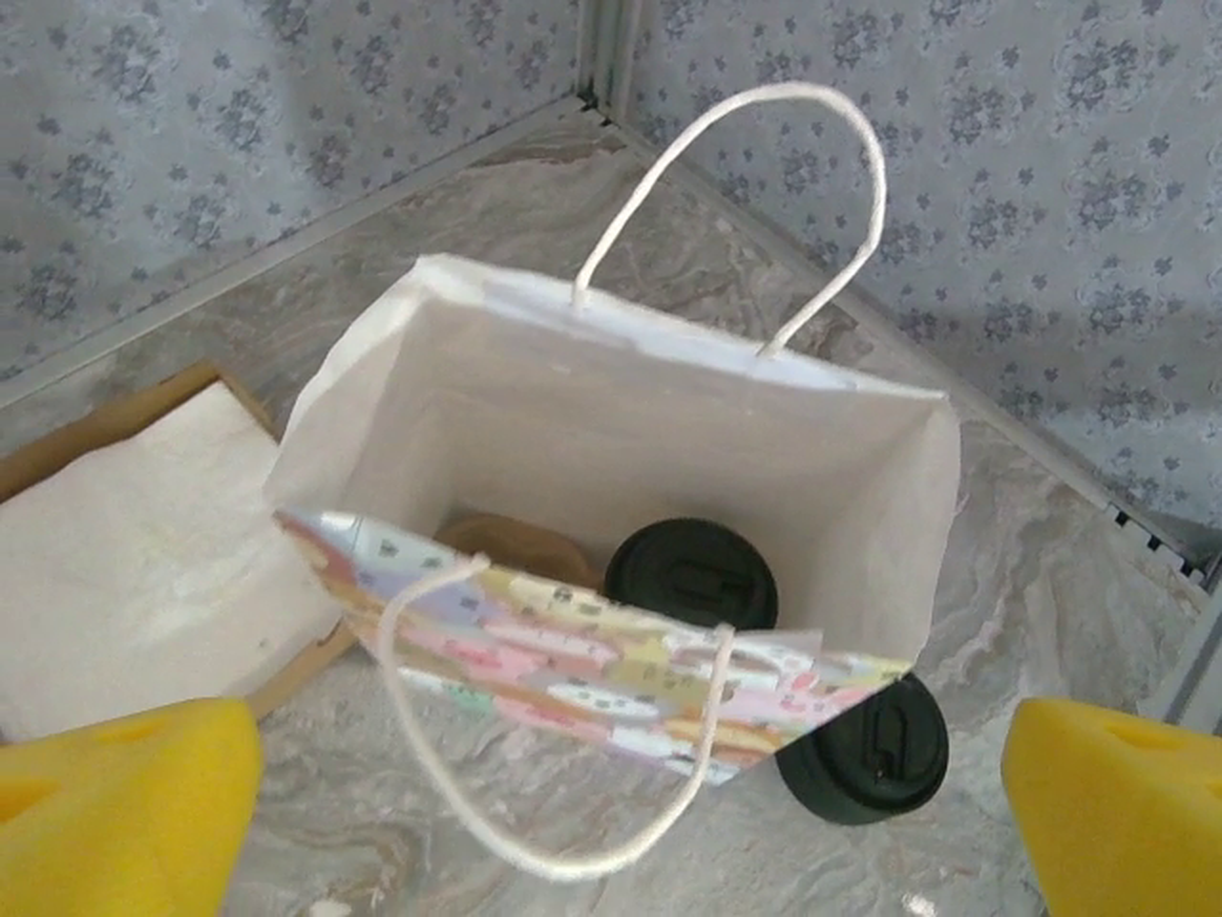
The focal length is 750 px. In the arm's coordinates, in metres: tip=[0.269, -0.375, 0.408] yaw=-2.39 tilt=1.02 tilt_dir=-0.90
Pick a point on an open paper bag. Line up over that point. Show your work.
Open paper bag: at (573, 402)
Spot straight below the gripper: (541, 888)
Error right in the image ≈ -0.002 m
Error up in the image ≈ 0.190 m
Image right, in the arm's axes = (cos(yaw), sin(yaw)) = (cos(-2.39), sin(-2.39)) = (-0.731, -0.683)
Image up, in the arm's axes = (-sin(yaw), cos(yaw)) = (0.683, -0.731)
Move = error right × image right + error up × image up = -0.002 × (-0.731, -0.683) + 0.190 × (0.683, -0.731) = (0.131, -0.138) m
Target = tip + move = (0.269, -0.375) + (0.131, -0.138) = (0.400, -0.513) m
Distance to move = √(0.131² + (-0.138)²) = 0.190 m
Already lined up (within 0.02 m)? 0.190 ≥ 0.02, so no
